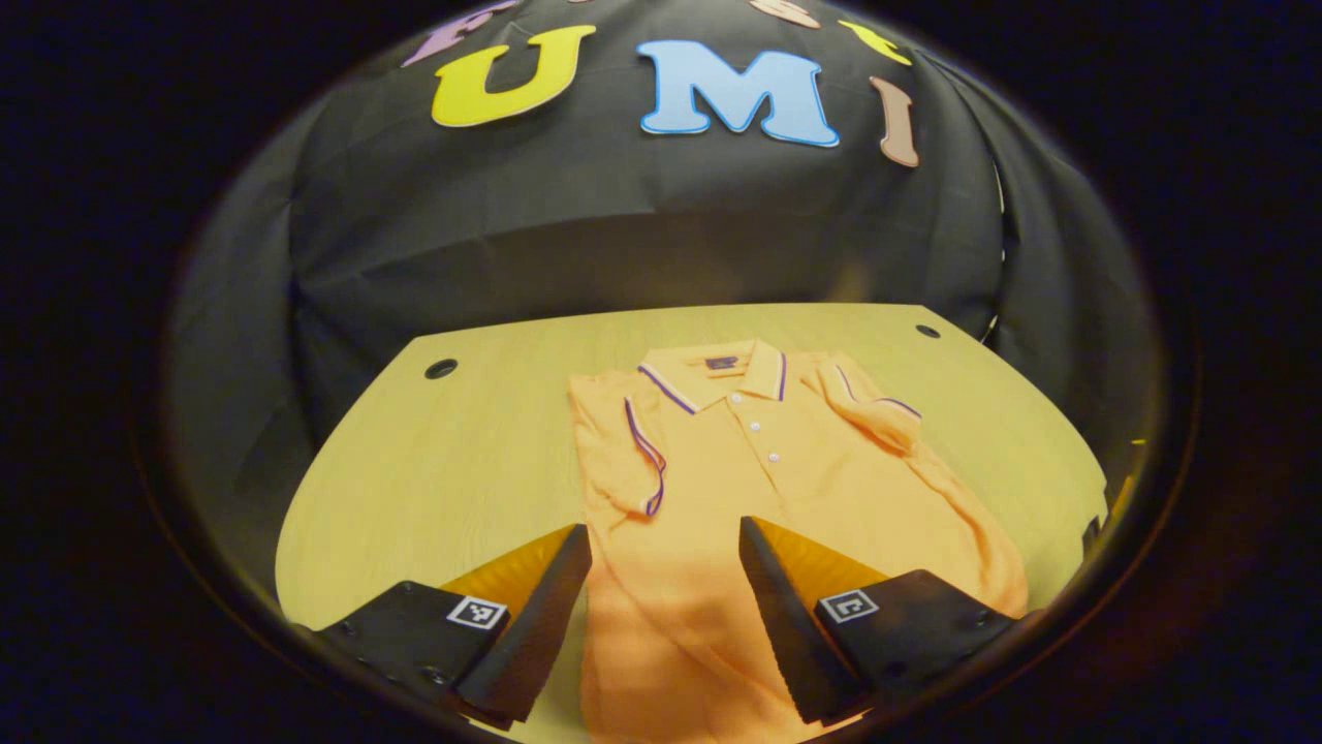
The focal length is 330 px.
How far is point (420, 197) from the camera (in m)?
0.386
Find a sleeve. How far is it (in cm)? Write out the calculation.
Position in the image: (617, 432)
Edges: (577, 450), (662, 441)
Size in the image = √((662 − 577)² + (450 − 441)²) = 85 px
True size ≈ 7.7 cm
Depth = focal length × true size ÷ size in the image = 330 × 7.7 ÷ 85 = 29.9 cm
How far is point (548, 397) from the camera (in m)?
0.361
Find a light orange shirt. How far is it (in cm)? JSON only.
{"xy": [736, 430], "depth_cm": 30.6}
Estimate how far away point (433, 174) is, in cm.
36.4
